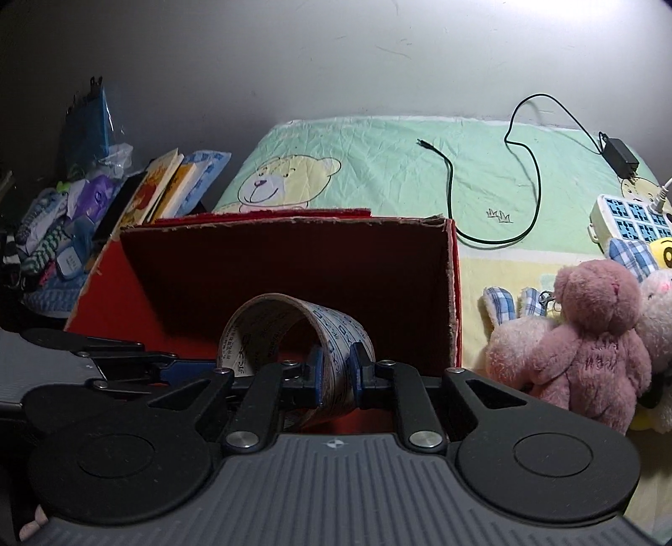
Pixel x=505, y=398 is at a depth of 2.7 in.
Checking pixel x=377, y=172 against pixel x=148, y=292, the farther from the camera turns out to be pixel x=377, y=172.
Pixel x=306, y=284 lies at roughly 9.8 in from the camera.
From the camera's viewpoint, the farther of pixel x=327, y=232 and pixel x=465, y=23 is pixel x=465, y=23.
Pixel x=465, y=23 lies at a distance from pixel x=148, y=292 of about 22.5 in.
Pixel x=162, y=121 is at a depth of 23.1 in.
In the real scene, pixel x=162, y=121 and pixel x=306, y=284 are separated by 25.0 in, point to point.
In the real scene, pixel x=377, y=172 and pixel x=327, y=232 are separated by 9.9 in, point to point.
